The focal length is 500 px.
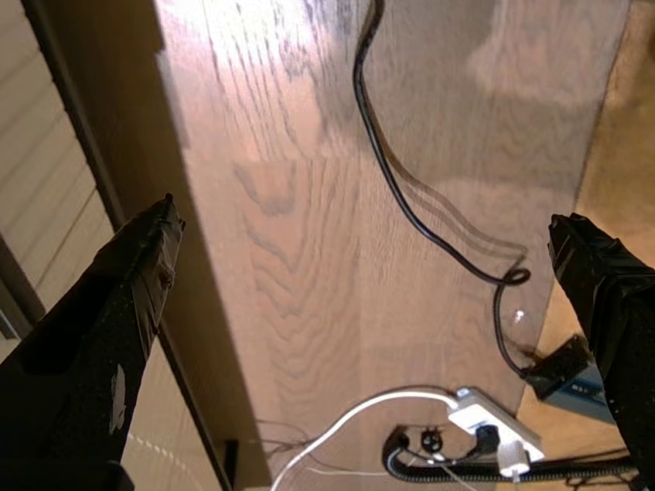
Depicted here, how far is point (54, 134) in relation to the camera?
334 millimetres

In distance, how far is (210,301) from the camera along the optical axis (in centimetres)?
62.4

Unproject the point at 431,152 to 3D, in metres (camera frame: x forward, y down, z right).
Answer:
(0.504, -0.092, 0.104)

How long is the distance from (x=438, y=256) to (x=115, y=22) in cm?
40.1

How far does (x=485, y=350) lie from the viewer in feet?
2.294

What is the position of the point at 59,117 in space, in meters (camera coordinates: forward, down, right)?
(0.342, -0.087, -0.180)

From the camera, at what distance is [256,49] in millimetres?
438

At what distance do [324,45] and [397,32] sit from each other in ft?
0.208

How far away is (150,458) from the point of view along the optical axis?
1.553 feet

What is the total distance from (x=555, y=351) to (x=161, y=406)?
514mm

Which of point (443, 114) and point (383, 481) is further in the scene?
point (383, 481)

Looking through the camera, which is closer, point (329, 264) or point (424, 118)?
point (424, 118)

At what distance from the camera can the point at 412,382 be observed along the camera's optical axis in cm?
73.9

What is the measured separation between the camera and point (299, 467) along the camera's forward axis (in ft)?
2.884

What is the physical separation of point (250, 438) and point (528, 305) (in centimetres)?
48.2

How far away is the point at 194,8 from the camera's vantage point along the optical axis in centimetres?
41.6

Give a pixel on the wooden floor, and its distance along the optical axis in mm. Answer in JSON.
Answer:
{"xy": [305, 196], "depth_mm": 531}

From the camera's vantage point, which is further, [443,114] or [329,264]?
[329,264]
